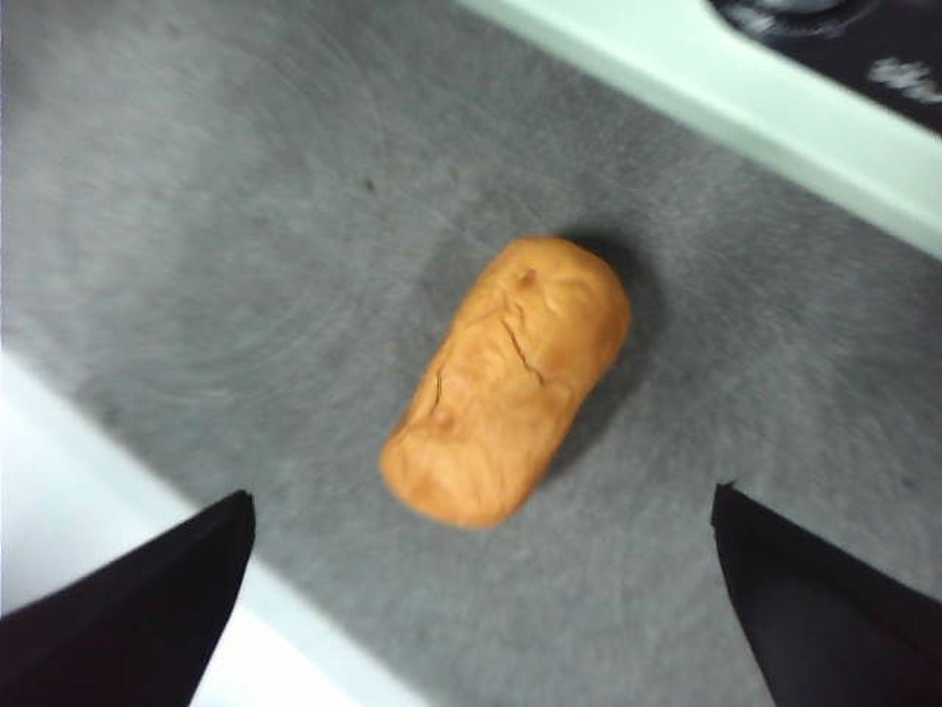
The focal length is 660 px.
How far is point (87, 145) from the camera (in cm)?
27.9
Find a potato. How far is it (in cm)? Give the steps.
Position in the image: (540, 324)
Opposite edges: (425, 514), (586, 252)
Apparent size = √((586 - 425)² + (514 - 252)²) = 308 px
Physical size ≈ 9.0 cm
Distance from the camera = focal length · physical size / apparent size = 660 · 9.0 / 308 = 19.3 cm
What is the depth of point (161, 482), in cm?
26.8
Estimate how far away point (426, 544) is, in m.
0.238
